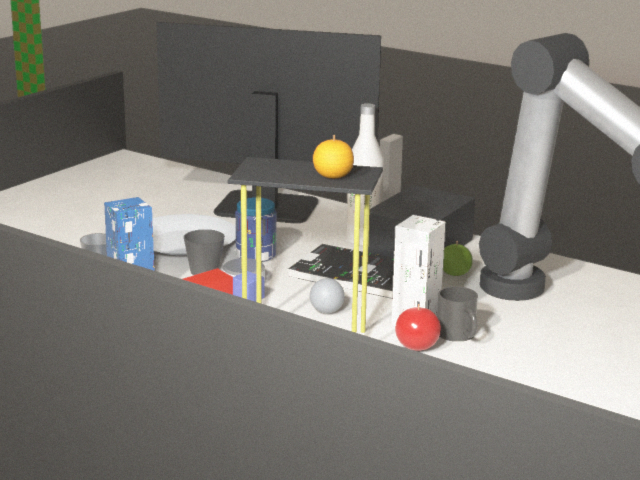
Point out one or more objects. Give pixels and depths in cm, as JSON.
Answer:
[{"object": "ball", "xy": [327, 295], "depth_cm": 229.0}, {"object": "cup", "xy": [204, 250], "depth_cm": 244.9}]

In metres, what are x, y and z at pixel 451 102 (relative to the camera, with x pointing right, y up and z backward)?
(0.665, 0.696, -6.211)

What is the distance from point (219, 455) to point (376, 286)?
2.229ft

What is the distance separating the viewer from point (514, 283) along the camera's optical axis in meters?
2.388

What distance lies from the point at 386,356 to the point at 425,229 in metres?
0.639

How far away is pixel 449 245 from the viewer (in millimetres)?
2504

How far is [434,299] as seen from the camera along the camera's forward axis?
226.3 centimetres

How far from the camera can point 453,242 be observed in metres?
2.609

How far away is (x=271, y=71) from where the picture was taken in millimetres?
2741

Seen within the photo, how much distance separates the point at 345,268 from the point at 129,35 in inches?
212.29

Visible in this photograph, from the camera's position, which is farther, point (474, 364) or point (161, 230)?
point (161, 230)

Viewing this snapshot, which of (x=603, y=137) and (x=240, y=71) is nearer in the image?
(x=240, y=71)

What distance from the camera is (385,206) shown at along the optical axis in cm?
259.8

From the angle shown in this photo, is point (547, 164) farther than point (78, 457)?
Yes

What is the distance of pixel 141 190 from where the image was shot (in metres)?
2.969

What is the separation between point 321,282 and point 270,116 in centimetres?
58.3

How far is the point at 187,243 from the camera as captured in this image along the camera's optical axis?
245.7cm

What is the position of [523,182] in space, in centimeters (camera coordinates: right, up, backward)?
(38.5, 10.9, -232.1)
